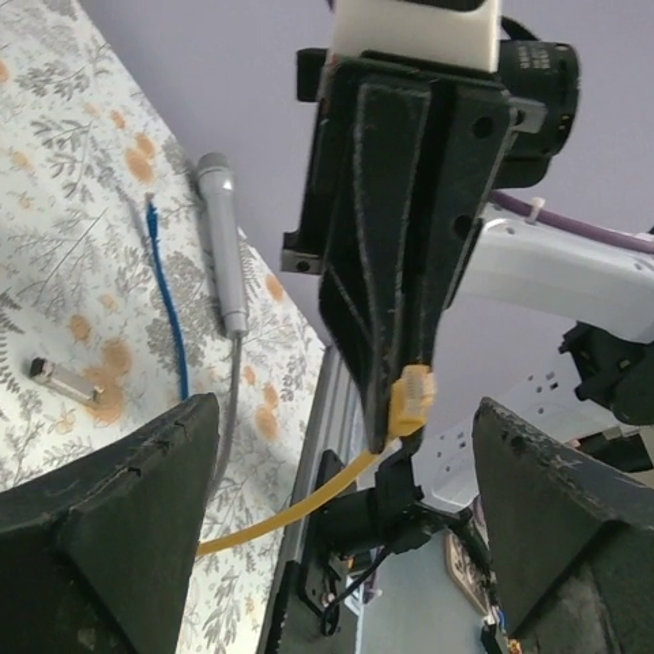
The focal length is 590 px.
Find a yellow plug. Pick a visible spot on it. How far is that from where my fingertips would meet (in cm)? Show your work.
Where the fingertips would meet: pixel (340, 407), depth ≈ 14.9 cm
Yellow plug: pixel (412, 391), depth ≈ 19.4 cm
Forward = object depth - fingertip depth = 19.4 - 14.9 = 4.5 cm
Right of the fingertips ≈ 2.3 cm
Down from the fingertips ≈ 0.1 cm
Total distance = √(forward² + right² + down²) = √(4.5² + 2.3² + 0.1²) = 5.1 cm
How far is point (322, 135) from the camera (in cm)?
20.4
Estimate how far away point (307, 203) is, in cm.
23.6
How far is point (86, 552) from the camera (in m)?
0.07
